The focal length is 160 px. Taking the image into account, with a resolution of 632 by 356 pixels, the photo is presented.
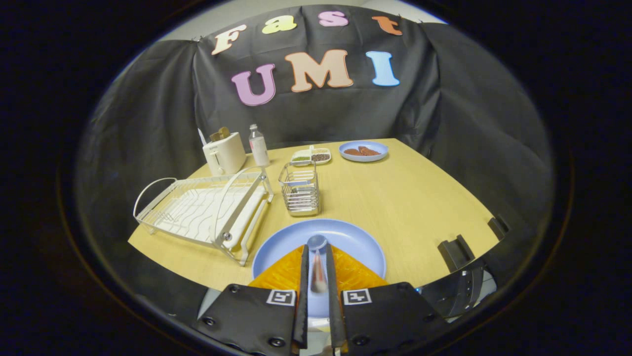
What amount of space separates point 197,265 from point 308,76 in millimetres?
1036

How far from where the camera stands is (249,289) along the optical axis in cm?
6.2

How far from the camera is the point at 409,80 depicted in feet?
2.098

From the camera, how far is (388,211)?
0.329 m

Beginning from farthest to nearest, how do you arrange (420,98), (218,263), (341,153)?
(420,98), (341,153), (218,263)

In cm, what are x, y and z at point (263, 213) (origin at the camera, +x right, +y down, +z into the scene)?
(-13.4, 8.2, 37.5)

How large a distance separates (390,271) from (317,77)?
993mm

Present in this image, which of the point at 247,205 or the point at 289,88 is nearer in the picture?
the point at 247,205

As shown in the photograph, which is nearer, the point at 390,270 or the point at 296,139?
the point at 390,270

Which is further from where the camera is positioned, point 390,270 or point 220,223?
point 220,223

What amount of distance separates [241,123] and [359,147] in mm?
747

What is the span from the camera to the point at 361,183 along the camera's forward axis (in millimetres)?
447

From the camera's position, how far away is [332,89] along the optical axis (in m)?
0.747

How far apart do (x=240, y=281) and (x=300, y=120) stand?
90.1 centimetres

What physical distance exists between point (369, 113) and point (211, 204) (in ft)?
2.957

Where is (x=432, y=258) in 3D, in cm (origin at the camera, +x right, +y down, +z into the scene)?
(20.4, 15.1, 20.4)

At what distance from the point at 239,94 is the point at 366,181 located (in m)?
0.946

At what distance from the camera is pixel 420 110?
28.94 inches

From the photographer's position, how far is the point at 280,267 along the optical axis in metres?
0.100

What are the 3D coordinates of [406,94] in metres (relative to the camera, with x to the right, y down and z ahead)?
(0.512, -0.600, 0.692)

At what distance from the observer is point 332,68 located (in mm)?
671

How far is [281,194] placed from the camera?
447mm

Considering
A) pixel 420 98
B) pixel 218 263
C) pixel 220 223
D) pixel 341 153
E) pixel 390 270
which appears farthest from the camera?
pixel 420 98
